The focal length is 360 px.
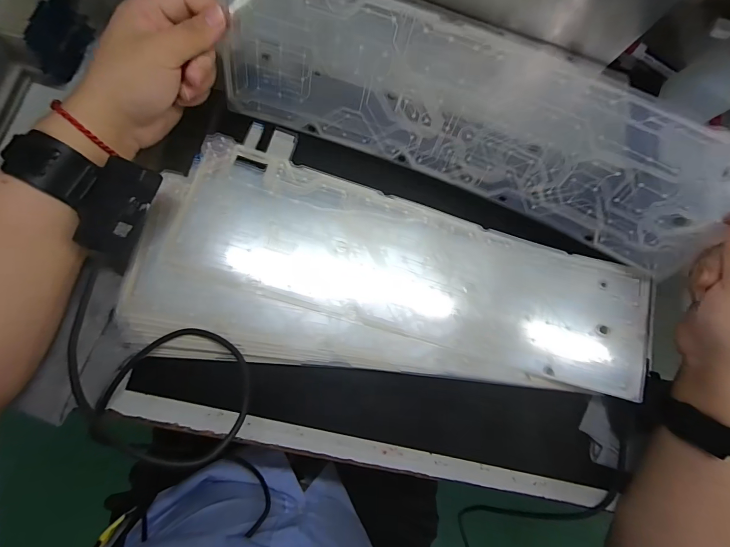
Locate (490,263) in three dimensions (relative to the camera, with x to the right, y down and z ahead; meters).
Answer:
(0.121, -0.010, 0.345)

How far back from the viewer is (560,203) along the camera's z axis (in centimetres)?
31.9

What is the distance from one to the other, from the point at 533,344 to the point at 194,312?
0.997 ft

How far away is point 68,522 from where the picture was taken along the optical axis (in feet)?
1.397

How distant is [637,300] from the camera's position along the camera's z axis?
335 millimetres

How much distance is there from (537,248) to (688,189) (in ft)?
0.385

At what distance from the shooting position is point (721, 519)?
28.2 cm

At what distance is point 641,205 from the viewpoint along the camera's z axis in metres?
0.292

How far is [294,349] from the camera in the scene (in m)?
0.309

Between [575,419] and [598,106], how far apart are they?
0.925 feet

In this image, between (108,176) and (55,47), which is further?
(55,47)

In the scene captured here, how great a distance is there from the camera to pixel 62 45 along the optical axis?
0.315 metres

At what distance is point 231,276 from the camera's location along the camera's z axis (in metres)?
0.307

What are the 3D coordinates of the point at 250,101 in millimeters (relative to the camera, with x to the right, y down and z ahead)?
(-103, -155, 323)

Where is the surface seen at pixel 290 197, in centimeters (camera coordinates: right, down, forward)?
(-6.8, -7.0, 32.7)

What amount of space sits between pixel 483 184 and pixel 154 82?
0.926 ft

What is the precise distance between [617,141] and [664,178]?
4.6cm

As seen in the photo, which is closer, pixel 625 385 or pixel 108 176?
pixel 108 176

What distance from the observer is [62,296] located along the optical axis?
27.4 centimetres

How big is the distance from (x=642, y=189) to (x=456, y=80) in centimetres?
17.1
